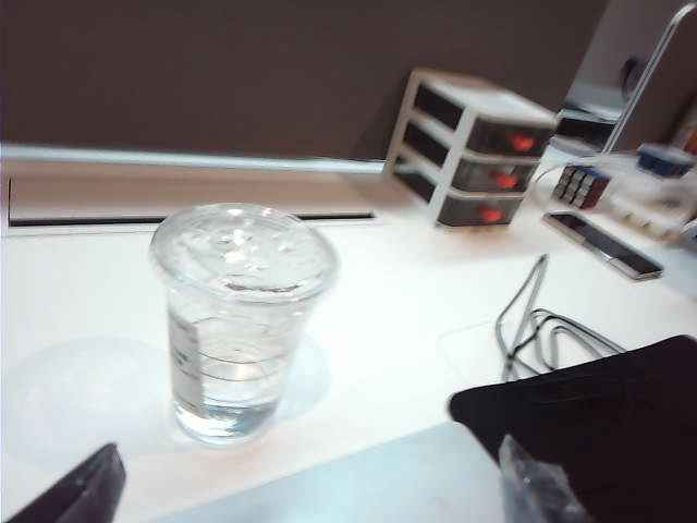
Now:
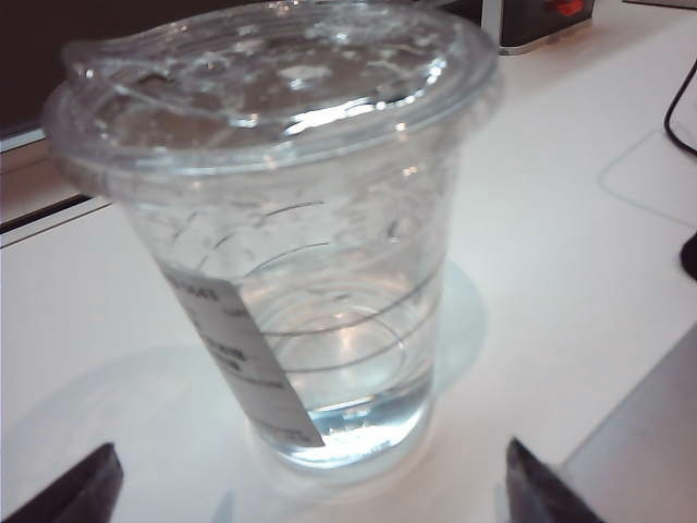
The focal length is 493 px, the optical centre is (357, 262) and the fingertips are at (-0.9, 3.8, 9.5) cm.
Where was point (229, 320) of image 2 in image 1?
[188, 342]
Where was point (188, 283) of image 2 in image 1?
[179, 321]
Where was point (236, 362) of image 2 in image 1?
[182, 361]
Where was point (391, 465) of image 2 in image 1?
[237, 444]
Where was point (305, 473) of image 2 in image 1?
[189, 434]
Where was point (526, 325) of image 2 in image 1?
[344, 400]
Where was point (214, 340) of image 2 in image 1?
[176, 347]
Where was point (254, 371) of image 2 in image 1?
[188, 367]
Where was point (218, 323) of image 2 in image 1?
[183, 341]
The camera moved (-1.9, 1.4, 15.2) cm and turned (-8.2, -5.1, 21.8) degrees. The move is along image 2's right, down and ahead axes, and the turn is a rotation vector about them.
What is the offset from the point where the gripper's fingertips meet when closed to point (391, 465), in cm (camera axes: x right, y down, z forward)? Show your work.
In image 1: (237, 444)
Lens distortion: small
With the camera's turn undone = (237, 444) rotated by (8.2, 5.1, -21.8) degrees = (345, 389)
Shift in y = 389 − 465 = -76 px
Pixels from centre = 389 − 262 = 127 px
Depth = (focal length × move down − pixels from centre × move ahead) / shift = (493 × 1.4 − 127 × 15.2) / (-76) = (690.2 − 1930.4) / (-76) = -1240.2 / (-76) = 16.3 cm
Right of the camera = (x − centre x) × depth / focal length = (391 − 357) × 16.3 / 493 = 1.1 cm
Down from the camera = (y − centre y) × depth / focal length = (465 − 262) × 16.3 / 493 = 6.7 cm
From the fingertips = (right, down, depth) − fingertips = (1.1, 6.7, 16.3) − (-0.9, 3.8, 9.5) = (2.0, 2.9, 6.8) cm
Is that point where the fingertips would close? no
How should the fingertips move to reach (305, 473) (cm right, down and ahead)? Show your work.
In image 1: (189, 434)
Lens distortion: small
With the camera's turn undone = (189, 434) rotated by (8.2, 5.1, -21.8) degrees = (300, 395)
Shift in y = 395 − 473 = -78 px
Pixels from centre = 395 − 262 = 133 px
Depth = (focal length × move down − pixels from centre × move ahead) / shift = (493 × 1.4 − 133 × 15.2) / (-78) = (690.2 − 2021.6) / (-78) = -1331.4 / (-78) = 17.1 cm
Right of the camera = (x − centre x) × depth / focal length = (305 − 357) × 17.1 / 493 = -1.8 cm
Down from the camera = (y − centre y) × depth / focal length = (473 − 262) × 17.1 / 493 = 7.3 cm
From the fingertips = (right, down, depth) − fingertips = (-1.8, 7.3, 17.1) − (-0.9, 3.8, 9.5) = (-0.9, 3.5, 7.6) cm
Is that point where the fingertips would close? no
